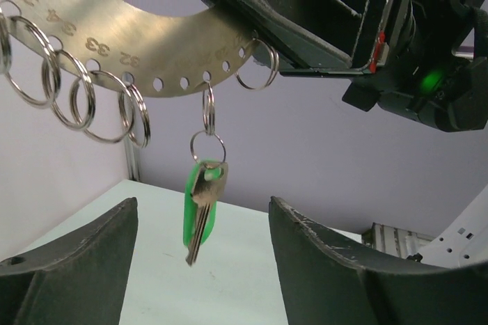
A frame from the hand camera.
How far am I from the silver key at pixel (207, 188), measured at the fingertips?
18 mm
